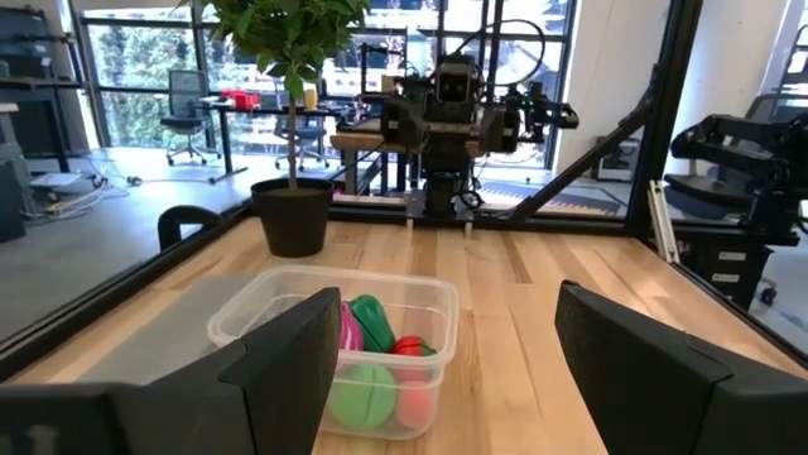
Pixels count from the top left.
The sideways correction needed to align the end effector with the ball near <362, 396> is 41 mm to the left.
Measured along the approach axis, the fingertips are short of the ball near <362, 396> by 125 mm.
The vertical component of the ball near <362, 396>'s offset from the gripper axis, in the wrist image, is 142 mm down.
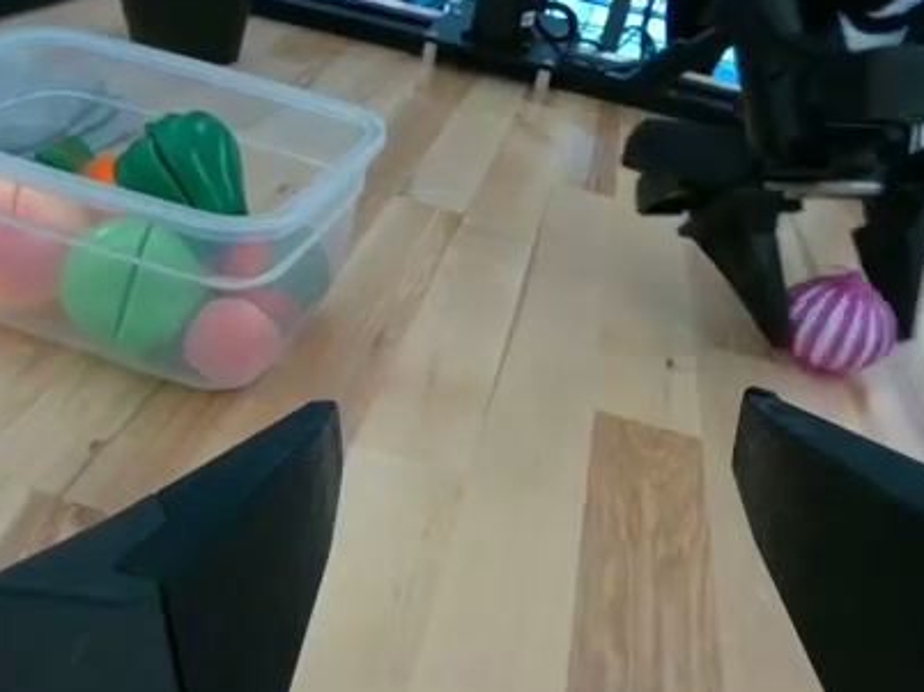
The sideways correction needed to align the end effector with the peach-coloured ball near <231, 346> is 93 mm to the left.
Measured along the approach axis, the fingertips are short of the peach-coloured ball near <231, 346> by 144 mm.
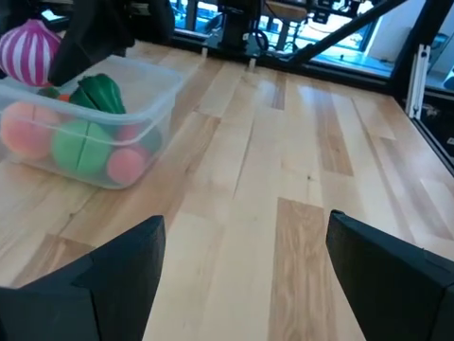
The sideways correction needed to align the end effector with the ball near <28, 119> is 157 mm to the left.
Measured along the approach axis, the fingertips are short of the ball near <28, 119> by 142 mm.
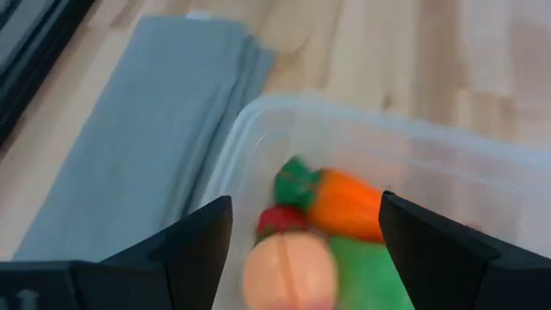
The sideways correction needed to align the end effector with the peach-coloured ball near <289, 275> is 4 mm to the left.
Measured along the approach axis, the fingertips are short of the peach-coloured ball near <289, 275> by 15 mm.
